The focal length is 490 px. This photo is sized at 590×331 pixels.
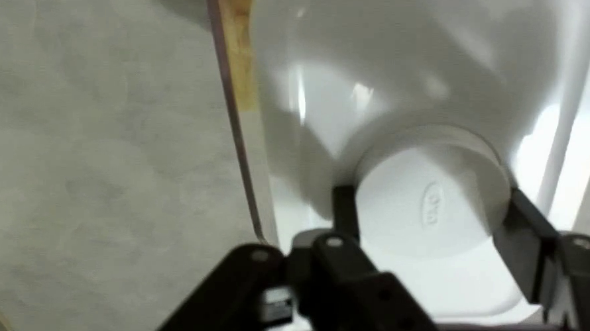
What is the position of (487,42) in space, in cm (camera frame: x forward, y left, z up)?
(13.0, -5.3, 3.4)

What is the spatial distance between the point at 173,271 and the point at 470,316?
1.248 feet

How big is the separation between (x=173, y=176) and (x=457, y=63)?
32.7 centimetres

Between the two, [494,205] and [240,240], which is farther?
[240,240]

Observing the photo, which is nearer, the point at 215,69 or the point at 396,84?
the point at 396,84

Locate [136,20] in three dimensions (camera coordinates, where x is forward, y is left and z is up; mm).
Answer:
(330, 103, 95)

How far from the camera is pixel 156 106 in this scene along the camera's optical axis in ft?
1.234

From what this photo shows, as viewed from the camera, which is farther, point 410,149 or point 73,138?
point 73,138

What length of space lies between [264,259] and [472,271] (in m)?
0.094

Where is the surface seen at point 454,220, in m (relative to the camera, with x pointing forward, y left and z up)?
(0.150, -0.051, -0.018)

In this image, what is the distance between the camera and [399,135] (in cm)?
14.4

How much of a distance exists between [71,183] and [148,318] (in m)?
0.211

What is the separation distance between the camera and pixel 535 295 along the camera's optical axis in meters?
0.131

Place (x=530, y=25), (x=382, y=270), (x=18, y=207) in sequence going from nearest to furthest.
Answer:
(x=530, y=25) → (x=382, y=270) → (x=18, y=207)

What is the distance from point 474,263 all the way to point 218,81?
242mm

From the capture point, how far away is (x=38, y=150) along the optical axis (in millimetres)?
412

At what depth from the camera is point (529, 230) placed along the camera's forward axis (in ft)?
0.435

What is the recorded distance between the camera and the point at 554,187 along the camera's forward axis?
15.2cm

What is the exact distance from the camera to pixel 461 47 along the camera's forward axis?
13.2 cm

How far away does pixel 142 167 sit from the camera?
0.417 m

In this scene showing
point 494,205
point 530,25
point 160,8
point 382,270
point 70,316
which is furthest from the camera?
point 70,316

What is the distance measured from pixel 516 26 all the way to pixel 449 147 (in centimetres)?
3.8

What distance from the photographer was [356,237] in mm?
129
